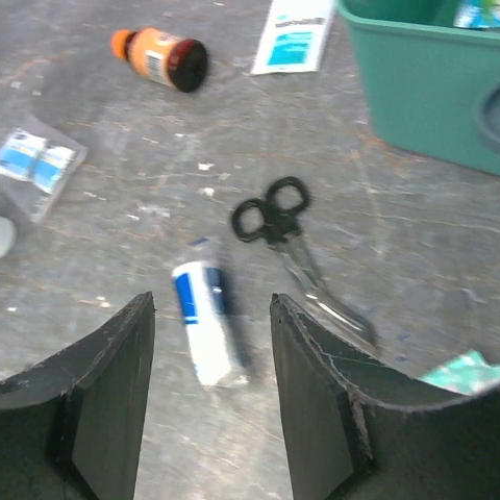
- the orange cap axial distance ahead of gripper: 34.7 centimetres.
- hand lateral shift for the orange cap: Left: 9.2 centimetres.
